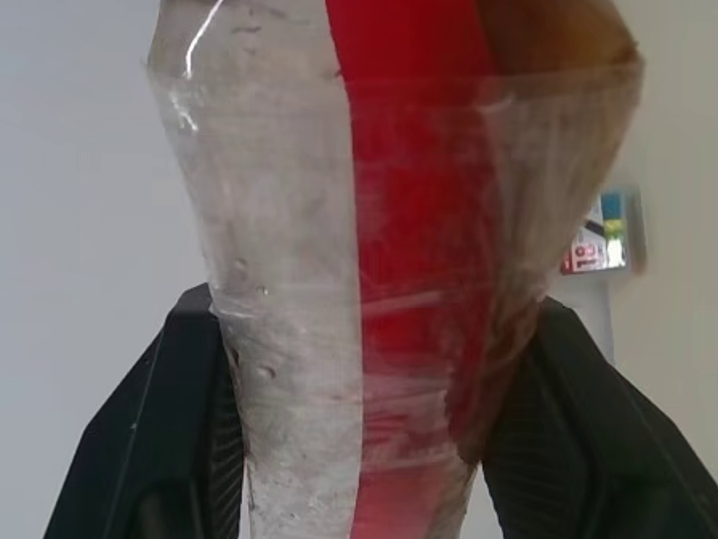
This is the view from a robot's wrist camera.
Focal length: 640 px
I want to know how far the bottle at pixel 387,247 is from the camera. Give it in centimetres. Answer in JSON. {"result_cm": 6.0}
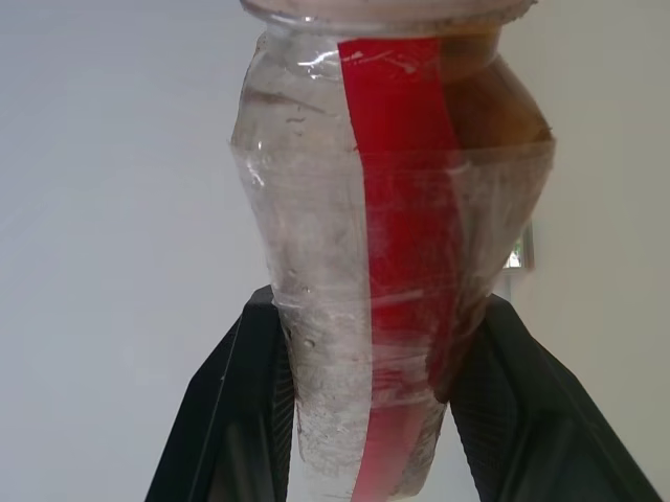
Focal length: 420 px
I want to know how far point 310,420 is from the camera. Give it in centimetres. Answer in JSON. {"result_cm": 8.2}
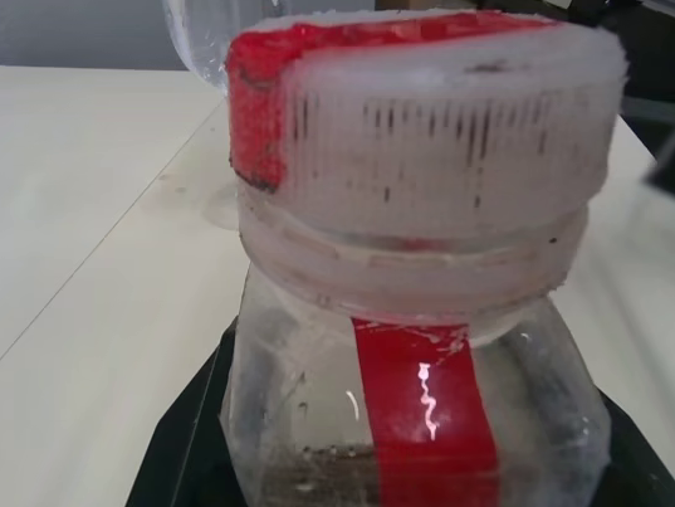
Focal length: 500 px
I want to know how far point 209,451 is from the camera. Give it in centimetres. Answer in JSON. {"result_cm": 6.0}
